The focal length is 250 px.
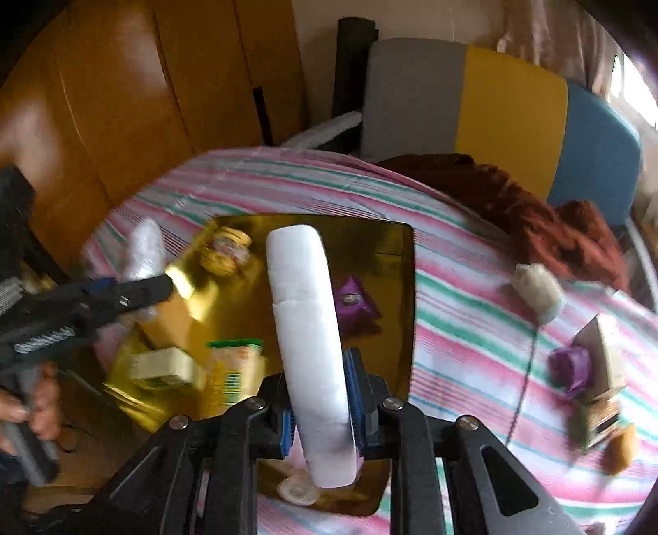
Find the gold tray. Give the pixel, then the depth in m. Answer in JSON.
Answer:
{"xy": [394, 246], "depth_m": 0.289}

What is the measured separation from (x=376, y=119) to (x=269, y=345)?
0.942m

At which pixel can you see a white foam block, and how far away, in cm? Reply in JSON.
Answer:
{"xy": [306, 329], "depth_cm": 7.8}

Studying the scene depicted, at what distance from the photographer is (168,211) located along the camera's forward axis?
1.570ft

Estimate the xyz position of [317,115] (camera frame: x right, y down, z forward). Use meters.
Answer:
(-0.032, -0.999, 1.224)

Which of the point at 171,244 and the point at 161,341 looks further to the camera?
the point at 171,244

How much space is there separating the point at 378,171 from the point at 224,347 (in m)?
0.414

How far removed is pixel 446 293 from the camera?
267 millimetres

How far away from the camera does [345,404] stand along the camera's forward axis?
0.080 m

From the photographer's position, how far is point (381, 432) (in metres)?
0.069

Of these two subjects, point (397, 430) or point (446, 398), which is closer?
point (397, 430)

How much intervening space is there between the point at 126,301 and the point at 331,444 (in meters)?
0.133

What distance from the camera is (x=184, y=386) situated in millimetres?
227

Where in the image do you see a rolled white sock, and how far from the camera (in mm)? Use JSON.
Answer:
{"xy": [539, 288], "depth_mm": 212}

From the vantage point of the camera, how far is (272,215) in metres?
0.316

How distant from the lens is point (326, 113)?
118.7 cm

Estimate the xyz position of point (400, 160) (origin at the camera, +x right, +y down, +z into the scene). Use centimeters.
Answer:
(21.9, -36.1, 63.0)

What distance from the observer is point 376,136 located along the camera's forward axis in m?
0.857

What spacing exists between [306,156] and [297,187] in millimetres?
156

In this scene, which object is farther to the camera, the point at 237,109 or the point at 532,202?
the point at 237,109

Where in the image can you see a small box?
[605,353]
